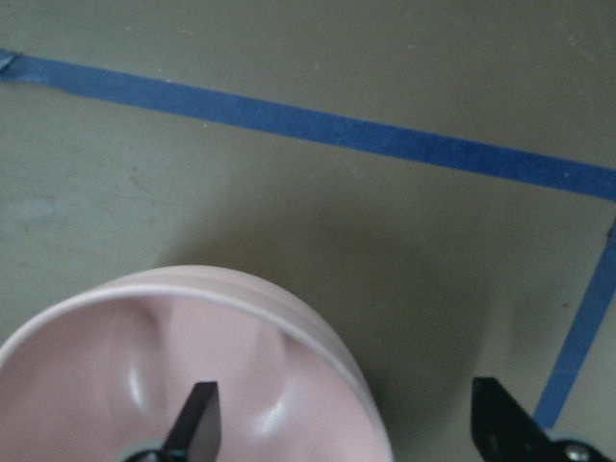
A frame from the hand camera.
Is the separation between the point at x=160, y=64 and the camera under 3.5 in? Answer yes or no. No
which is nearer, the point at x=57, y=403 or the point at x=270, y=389 point at x=57, y=403
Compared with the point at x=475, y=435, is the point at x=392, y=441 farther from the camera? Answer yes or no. Yes
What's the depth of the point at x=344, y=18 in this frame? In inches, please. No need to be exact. 5
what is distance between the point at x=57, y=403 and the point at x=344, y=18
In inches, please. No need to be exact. 6
